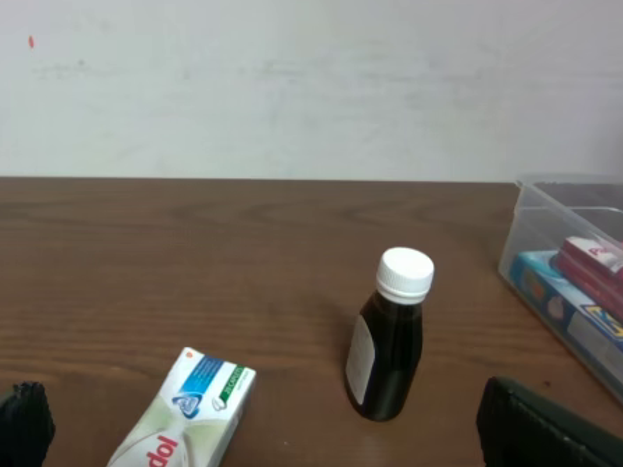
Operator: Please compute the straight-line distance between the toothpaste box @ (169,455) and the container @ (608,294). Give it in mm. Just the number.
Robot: 328
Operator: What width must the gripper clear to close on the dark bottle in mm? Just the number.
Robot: 41
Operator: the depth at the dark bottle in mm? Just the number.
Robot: 266
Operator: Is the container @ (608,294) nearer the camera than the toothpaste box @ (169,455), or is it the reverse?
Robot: toothpaste box
